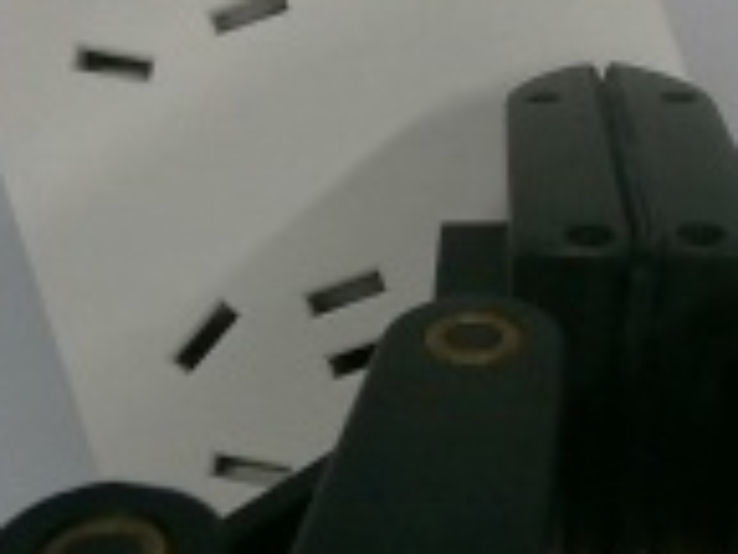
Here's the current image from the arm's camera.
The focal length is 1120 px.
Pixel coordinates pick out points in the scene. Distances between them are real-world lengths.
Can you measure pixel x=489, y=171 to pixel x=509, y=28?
15 mm
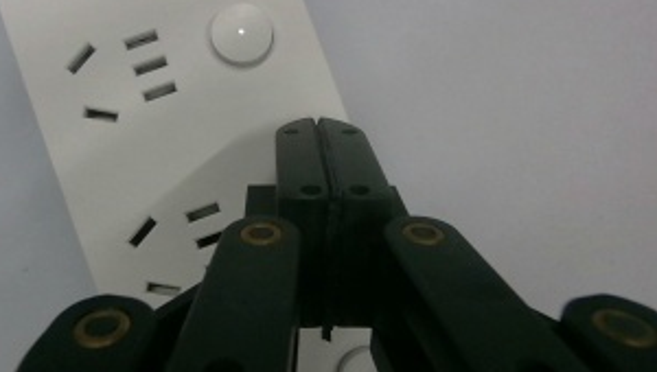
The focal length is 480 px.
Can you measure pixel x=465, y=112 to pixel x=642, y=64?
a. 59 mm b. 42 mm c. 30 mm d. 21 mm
a
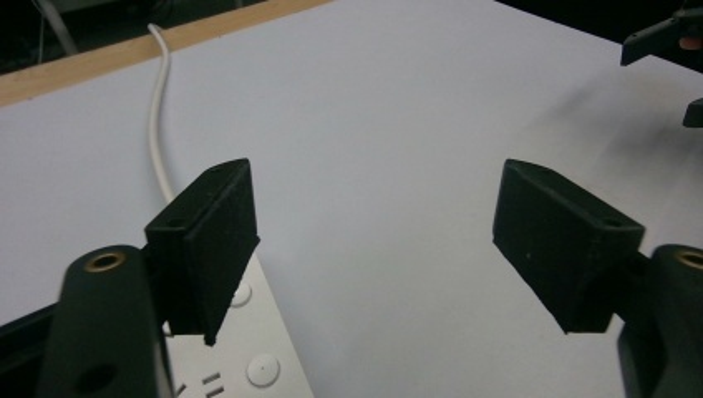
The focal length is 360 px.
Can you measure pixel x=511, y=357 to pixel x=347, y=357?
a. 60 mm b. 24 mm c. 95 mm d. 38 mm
c
